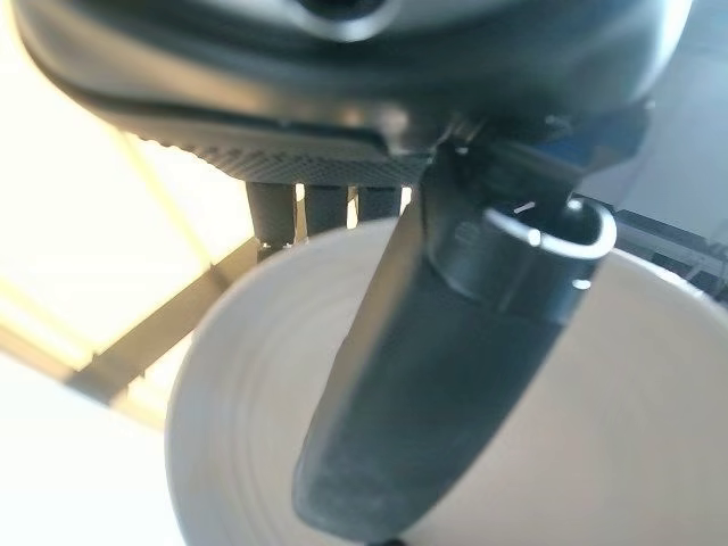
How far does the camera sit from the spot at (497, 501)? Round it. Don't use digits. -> twelve centimetres
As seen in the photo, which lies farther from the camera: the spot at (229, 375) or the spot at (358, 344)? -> the spot at (229, 375)
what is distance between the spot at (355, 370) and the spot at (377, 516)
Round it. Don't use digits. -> four centimetres
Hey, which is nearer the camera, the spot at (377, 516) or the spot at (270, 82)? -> the spot at (270, 82)
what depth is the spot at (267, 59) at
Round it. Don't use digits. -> four centimetres
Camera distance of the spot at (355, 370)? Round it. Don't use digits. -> six centimetres
